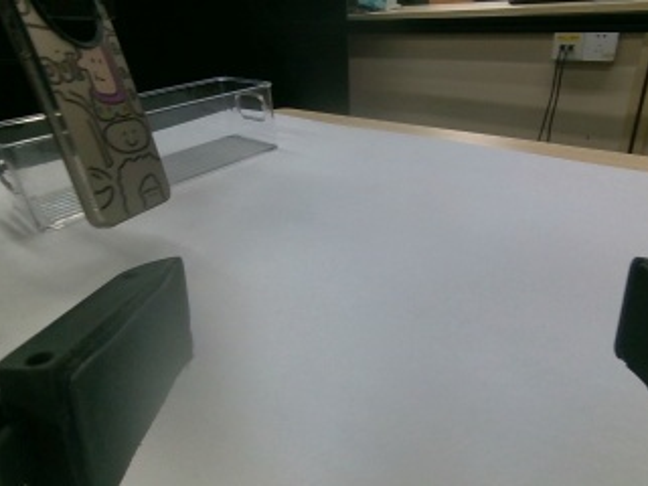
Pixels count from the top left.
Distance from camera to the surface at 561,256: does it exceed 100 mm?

Yes.

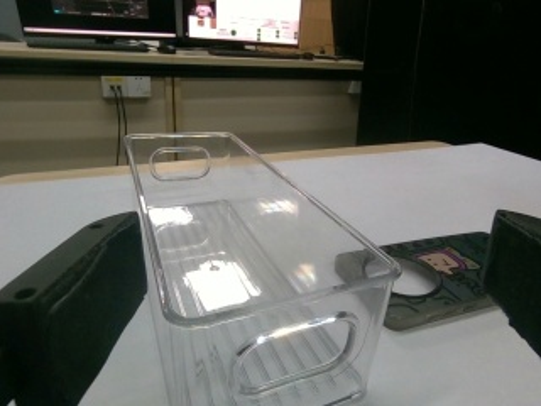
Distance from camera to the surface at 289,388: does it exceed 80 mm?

Yes.

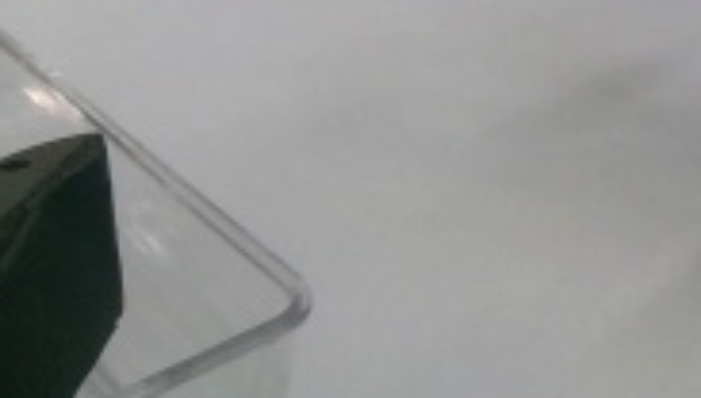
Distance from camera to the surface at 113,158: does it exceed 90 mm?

Yes.

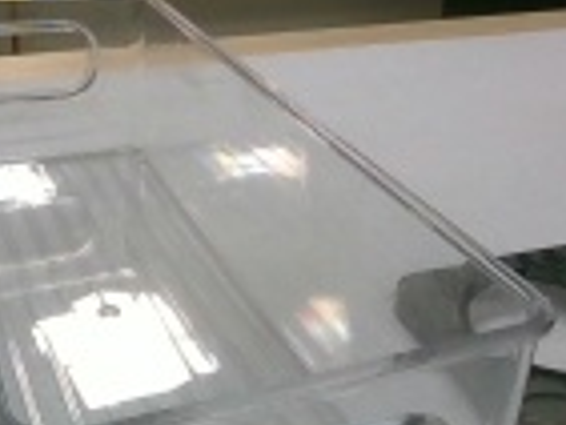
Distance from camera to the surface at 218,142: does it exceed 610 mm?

No.

